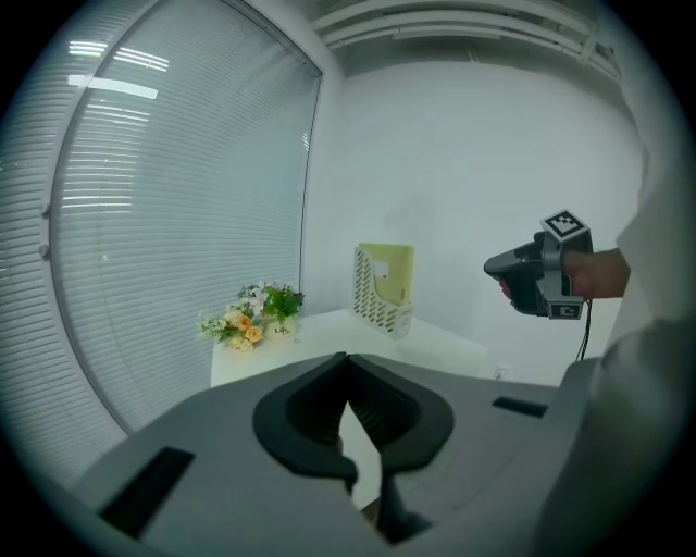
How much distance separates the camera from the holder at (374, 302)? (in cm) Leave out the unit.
62.6
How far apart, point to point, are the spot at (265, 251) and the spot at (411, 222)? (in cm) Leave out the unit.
84.0
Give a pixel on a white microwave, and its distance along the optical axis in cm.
No white microwave visible.
